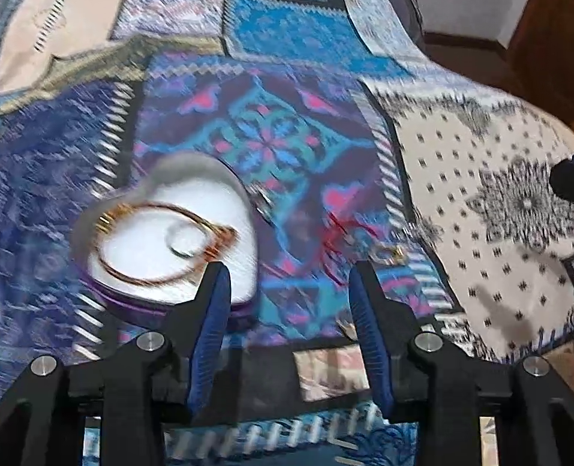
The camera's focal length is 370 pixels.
**Say which is nearer to the lens: point column 477, row 14 or point column 330, row 119.**
point column 330, row 119

**Point column 264, row 81 or point column 343, row 44, which one's closer?**
point column 264, row 81

**Give the depth of point column 272, row 0 relative to the camera.**
533 millimetres

